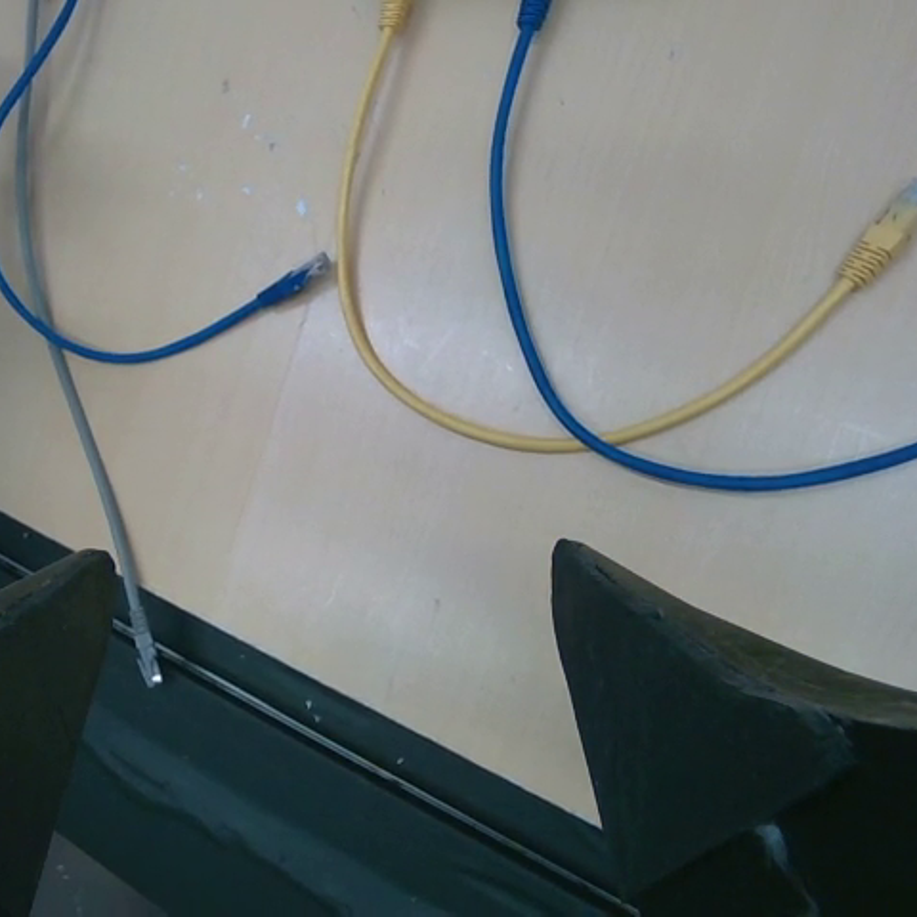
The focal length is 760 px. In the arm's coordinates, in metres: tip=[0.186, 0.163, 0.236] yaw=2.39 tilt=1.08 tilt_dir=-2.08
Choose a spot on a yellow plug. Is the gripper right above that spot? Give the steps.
Yellow plug: pixel (891, 234)
Going straight down, the gripper lands at: (544, 567)
Offset right in the picture ≈ 0.144 m
Offset up in the picture ≈ 0.125 m
Picture right, in the arm's axes = (cos(yaw), sin(yaw)) = (cos(2.39), sin(2.39)) = (-0.731, 0.683)
Picture up, in the arm's axes = (-sin(yaw), cos(yaw)) = (-0.683, -0.731)
Move = offset right × picture right + offset up × picture up = 0.144 × (-0.731, 0.683) + 0.125 × (-0.683, -0.731) = (-0.191, 0.007) m
Goal = tip + move = (0.186, 0.163) + (-0.191, 0.007) = (-0.005, 0.170) m
Length of the move = √((-0.191)² + 0.007²) = 0.191 m
Lined up (within 0.02 m)? 0.191 ≥ 0.02, so no
